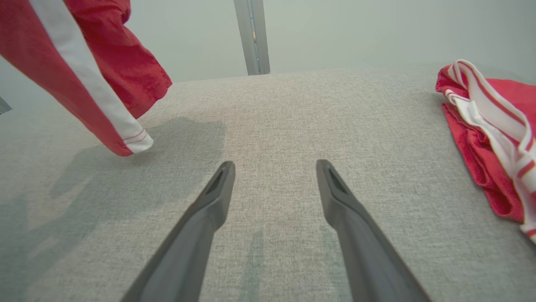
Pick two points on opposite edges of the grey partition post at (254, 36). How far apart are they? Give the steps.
Actual size ≈ 7.4 cm
Opposite edges: (241, 38), (266, 35)
Apparent size = √((266 − 241)² + (38 − 35)²) = 25 px
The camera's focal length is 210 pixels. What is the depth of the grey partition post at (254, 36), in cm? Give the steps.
Distance from the camera = focal length × actual size / apparent size = 210 × 7.4 / 25 = 62.2 cm
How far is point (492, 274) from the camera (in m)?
0.114
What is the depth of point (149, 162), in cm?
20.7
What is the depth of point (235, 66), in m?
0.658
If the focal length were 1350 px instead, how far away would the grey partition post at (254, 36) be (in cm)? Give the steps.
Distance from the camera = focal length × actual size / apparent size = 1350 × 7.4 / 25 = 399.6 cm
